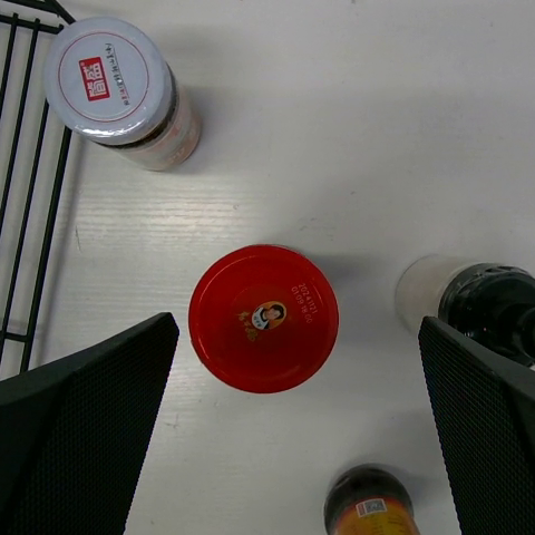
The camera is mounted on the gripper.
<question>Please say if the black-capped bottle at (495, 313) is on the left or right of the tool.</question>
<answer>Going by the photo, right.</answer>
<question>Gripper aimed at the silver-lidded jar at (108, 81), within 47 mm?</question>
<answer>no</answer>
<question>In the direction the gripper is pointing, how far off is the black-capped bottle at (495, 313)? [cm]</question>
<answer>Something like 3.3 cm.</answer>
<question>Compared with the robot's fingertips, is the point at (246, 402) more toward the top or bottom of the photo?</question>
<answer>The point at (246, 402) is closer to the bottom edge than the robot's fingertips.</answer>
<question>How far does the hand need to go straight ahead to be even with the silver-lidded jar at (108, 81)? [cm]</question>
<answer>Around 12.8 cm forward.</answer>
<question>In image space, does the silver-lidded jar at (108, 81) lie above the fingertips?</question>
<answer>Yes.</answer>
